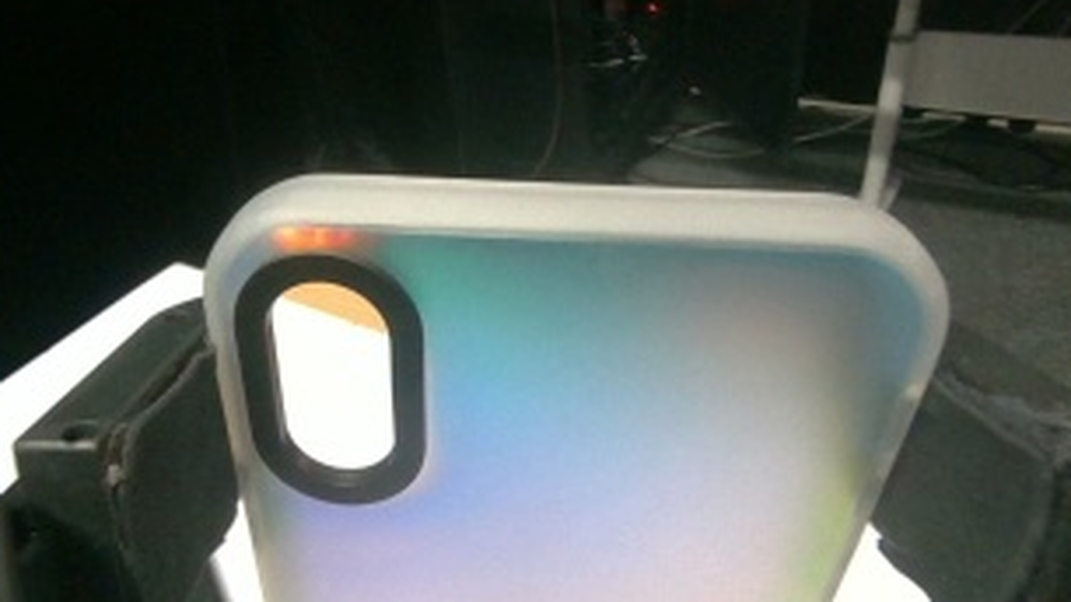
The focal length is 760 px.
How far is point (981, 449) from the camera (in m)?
0.07
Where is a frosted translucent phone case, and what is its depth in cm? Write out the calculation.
Location: (579, 470)
Edges: (232, 446), (897, 446)
Span in the image = 897 − 232 = 665 px
Physical span ≈ 7.0 cm
Distance = focal length × physical span ÷ span in the image = 760 × 7.0 ÷ 665 = 8.0 cm
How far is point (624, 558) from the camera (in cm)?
8.7
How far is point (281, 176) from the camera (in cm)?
164.1
